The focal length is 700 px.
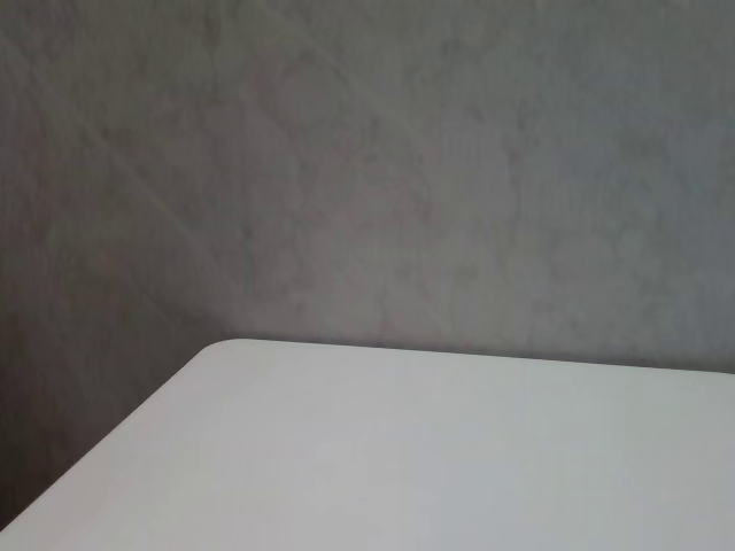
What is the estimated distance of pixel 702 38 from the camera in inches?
14.98

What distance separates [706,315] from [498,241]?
13.4 cm

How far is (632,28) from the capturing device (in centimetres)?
38.7

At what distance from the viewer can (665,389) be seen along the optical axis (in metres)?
0.428

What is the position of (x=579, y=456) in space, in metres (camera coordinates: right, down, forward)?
(0.114, 0.093, 0.367)

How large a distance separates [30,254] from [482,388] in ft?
1.157

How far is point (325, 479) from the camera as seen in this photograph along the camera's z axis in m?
0.353

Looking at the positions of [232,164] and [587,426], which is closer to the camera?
[587,426]

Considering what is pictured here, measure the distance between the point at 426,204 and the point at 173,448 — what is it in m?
0.212

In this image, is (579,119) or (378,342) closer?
(579,119)

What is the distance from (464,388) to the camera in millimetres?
438

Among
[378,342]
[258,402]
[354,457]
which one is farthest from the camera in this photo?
[378,342]

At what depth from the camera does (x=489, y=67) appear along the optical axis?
0.411m

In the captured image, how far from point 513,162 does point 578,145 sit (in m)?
0.038

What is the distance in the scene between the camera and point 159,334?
1.764 ft

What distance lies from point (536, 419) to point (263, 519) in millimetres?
167

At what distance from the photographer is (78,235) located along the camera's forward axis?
1.708ft

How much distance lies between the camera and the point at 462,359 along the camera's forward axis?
0.475m

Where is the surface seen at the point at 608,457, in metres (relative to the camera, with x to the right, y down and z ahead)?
(0.128, 0.093, 0.365)

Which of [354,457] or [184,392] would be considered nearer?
[354,457]

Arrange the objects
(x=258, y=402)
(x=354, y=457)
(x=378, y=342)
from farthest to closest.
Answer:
(x=378, y=342) > (x=258, y=402) > (x=354, y=457)

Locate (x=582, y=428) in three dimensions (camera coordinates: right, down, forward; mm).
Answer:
(124, 84, 392)

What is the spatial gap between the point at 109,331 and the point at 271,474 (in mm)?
247
